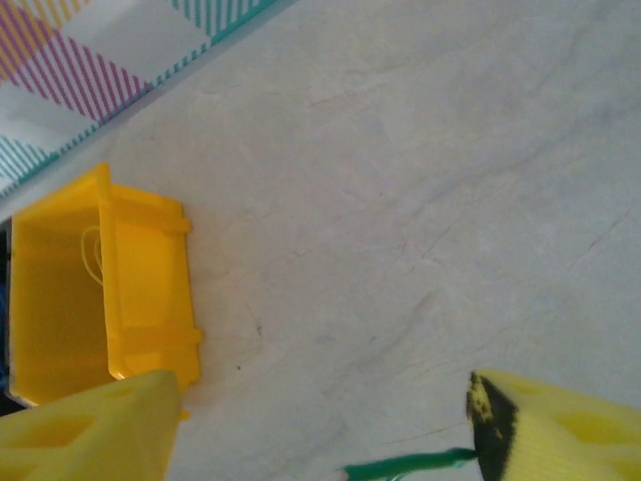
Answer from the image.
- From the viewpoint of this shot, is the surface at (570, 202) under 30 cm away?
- Yes
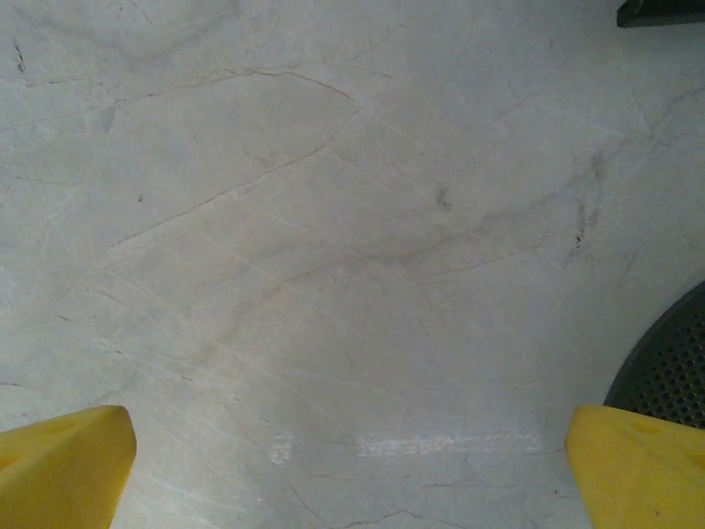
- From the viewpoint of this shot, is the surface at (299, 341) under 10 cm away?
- No
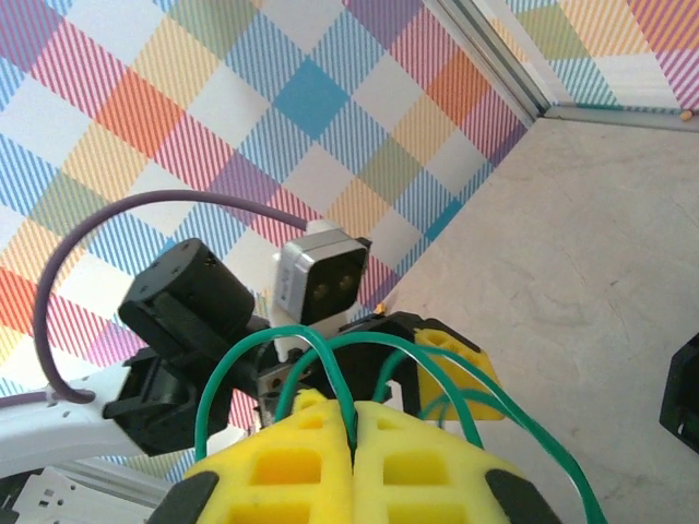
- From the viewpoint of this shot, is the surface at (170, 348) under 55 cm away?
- Yes
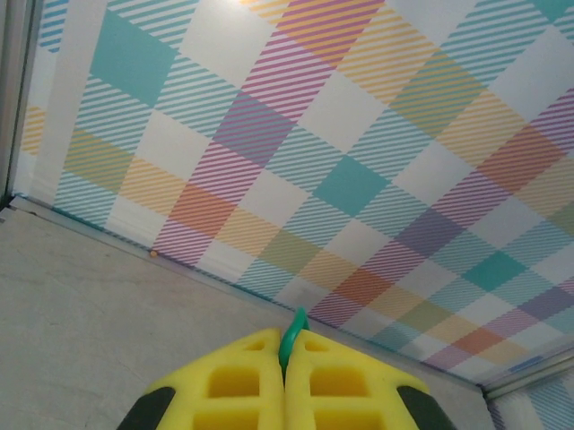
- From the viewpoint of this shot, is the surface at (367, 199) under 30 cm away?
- No
